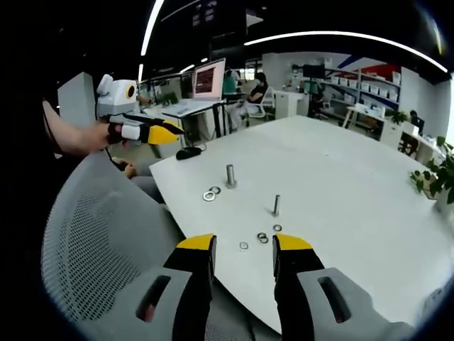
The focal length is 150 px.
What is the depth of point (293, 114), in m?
3.508
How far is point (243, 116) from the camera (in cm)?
258.6
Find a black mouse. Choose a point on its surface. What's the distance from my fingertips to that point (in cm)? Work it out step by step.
Where the fingertips would meet: pixel (250, 231), depth ≈ 12.8 cm
Black mouse: pixel (188, 152), depth ≈ 60.9 cm
Ahead = object depth - fingertip depth = 60.9 - 12.8 = 48.1 cm
Right of the fingertips ≈ -21.9 cm
Down from the fingertips ≈ -12.9 cm
Distance = √(ahead² + right² + down²) = √(48.1² + (-21.9)² + (-12.9)²) = 54.4 cm
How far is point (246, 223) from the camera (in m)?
0.321
